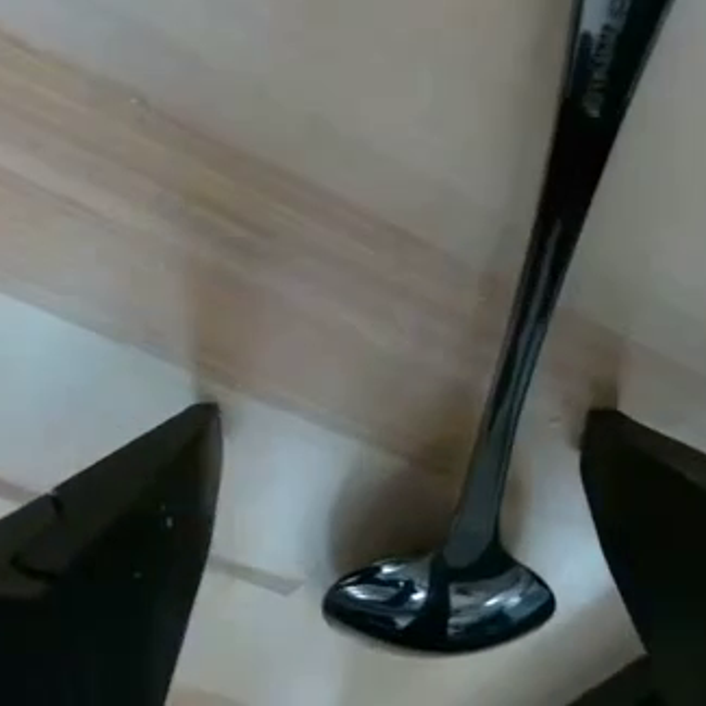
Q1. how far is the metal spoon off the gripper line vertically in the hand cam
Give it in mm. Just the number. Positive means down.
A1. 31

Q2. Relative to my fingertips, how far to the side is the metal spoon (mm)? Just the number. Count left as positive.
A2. -8

